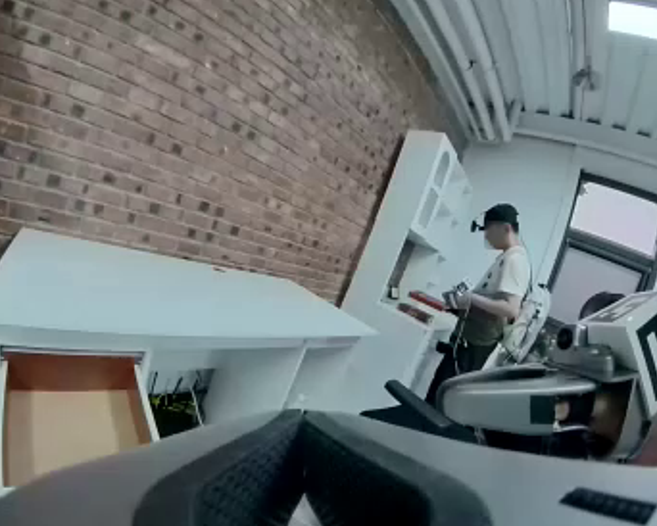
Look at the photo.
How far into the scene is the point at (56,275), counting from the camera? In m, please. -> Roughly 0.510 m.
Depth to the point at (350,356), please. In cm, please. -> Close to 119.4 cm.
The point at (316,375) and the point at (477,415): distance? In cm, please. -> Straight line: 117.5 cm.
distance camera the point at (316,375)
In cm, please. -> I'd say 126.3 cm.
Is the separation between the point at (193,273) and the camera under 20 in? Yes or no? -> no
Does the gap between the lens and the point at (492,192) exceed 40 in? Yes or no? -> yes
